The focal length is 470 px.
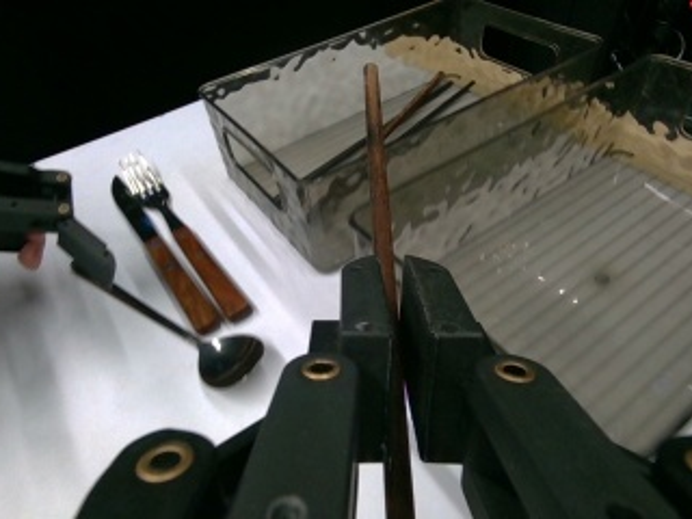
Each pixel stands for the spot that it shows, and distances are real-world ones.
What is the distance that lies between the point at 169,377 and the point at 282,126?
229mm

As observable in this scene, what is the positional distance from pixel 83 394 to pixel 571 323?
0.914 ft

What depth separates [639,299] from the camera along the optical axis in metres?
0.270

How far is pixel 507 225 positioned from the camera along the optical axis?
322mm

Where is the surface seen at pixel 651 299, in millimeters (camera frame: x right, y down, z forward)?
(176, 23, 270)

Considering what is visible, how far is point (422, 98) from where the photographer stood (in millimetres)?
438

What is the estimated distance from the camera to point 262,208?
34.9 cm

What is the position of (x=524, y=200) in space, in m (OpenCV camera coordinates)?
(0.125, -0.042, 0.330)

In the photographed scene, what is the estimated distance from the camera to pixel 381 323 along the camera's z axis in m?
0.078

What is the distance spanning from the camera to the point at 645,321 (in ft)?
0.854

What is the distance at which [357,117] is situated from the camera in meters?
0.433

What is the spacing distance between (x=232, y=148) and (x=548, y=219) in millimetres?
228

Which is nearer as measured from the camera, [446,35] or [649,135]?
[649,135]

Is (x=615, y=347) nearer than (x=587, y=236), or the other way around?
(x=615, y=347)

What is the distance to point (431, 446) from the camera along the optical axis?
0.078 m

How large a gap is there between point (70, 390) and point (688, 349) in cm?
33.9

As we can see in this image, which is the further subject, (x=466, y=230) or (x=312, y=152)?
(x=312, y=152)

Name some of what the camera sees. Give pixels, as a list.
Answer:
- chopstick (377,163)
